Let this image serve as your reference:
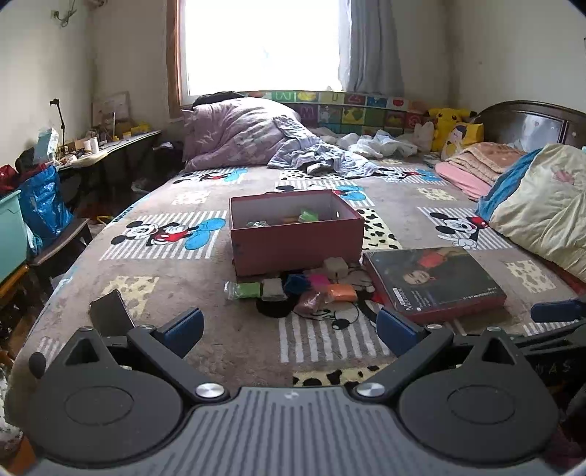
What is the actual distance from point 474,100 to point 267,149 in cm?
161.1

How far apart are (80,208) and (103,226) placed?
46.2 centimetres

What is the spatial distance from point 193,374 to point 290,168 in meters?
1.335

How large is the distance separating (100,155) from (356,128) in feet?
5.644

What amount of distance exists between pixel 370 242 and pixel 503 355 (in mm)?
645

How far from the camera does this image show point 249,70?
172.0cm

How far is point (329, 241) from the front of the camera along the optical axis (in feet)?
1.863

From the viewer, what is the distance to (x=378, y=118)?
1.850m

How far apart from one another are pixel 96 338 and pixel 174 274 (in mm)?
541

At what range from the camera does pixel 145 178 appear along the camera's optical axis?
183.8 cm

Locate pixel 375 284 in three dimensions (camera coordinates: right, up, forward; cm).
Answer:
(17.2, -8.1, 53.0)

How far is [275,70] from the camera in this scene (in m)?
1.728

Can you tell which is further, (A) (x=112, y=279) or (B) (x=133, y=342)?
(A) (x=112, y=279)

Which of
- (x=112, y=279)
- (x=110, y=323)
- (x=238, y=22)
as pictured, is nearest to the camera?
(x=110, y=323)

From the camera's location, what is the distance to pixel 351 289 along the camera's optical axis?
0.510m

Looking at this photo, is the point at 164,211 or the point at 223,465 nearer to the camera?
the point at 223,465

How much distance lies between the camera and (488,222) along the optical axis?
2.481ft

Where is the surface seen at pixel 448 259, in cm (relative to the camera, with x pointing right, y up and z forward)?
(36.6, -3.6, 55.7)

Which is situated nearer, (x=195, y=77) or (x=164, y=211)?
(x=164, y=211)

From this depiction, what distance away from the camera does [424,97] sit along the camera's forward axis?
69.52 inches

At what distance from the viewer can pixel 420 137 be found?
1739 millimetres

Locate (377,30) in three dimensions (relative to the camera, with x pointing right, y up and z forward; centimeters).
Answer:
(62.3, 152.6, 144.5)

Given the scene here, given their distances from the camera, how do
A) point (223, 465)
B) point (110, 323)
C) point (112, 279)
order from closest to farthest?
point (223, 465)
point (110, 323)
point (112, 279)
